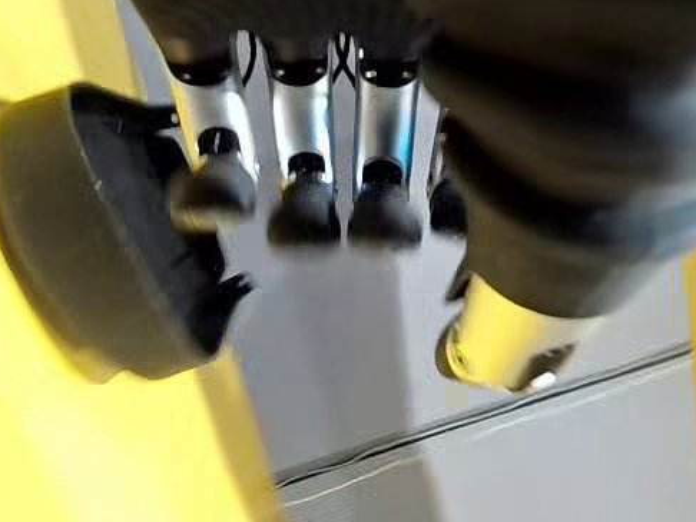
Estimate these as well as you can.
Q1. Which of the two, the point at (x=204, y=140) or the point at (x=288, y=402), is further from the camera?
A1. The point at (x=288, y=402)

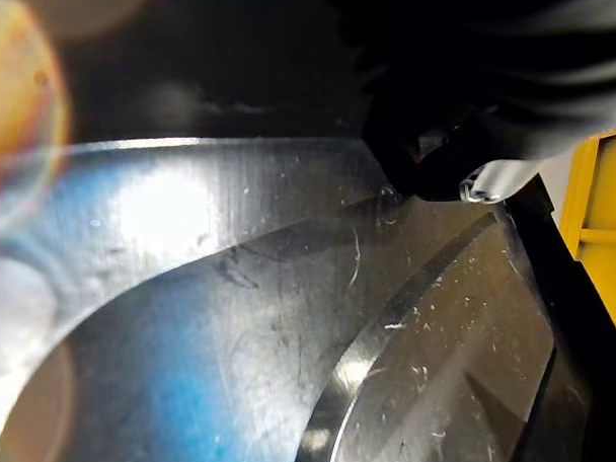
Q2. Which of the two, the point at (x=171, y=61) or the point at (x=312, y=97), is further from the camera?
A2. The point at (x=312, y=97)

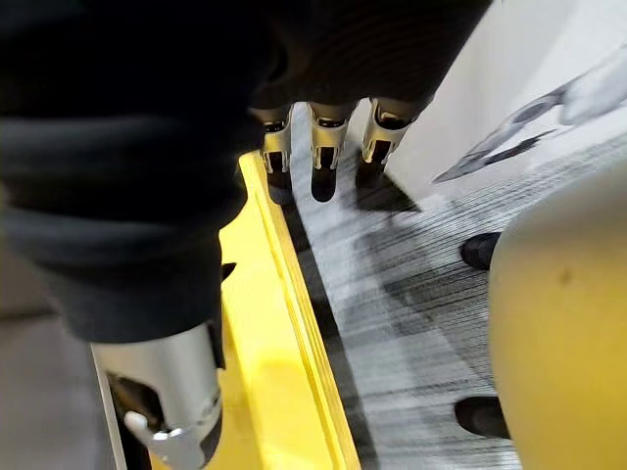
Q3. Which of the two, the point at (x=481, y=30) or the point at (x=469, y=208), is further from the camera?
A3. The point at (x=469, y=208)

